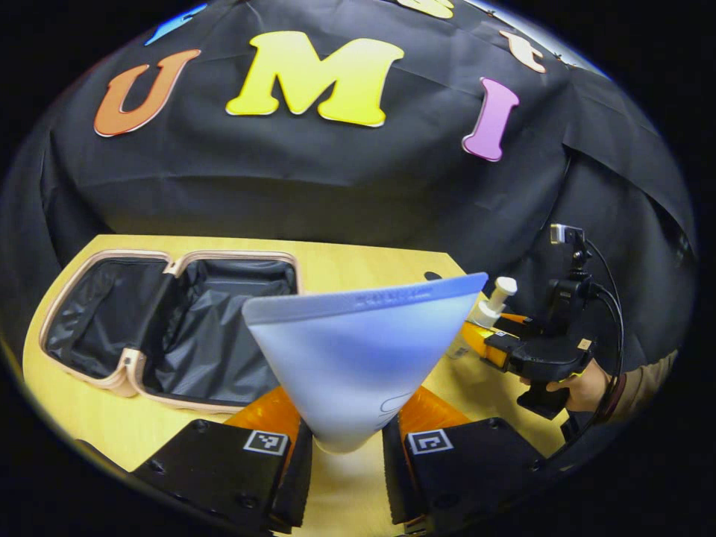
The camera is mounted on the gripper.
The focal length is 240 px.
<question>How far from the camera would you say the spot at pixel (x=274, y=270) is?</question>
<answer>About 16.1 in.</answer>
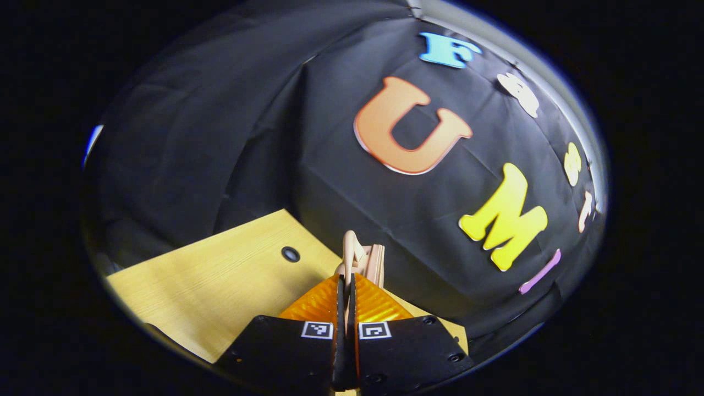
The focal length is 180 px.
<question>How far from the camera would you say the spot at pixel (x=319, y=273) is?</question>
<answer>About 15.5 in.</answer>
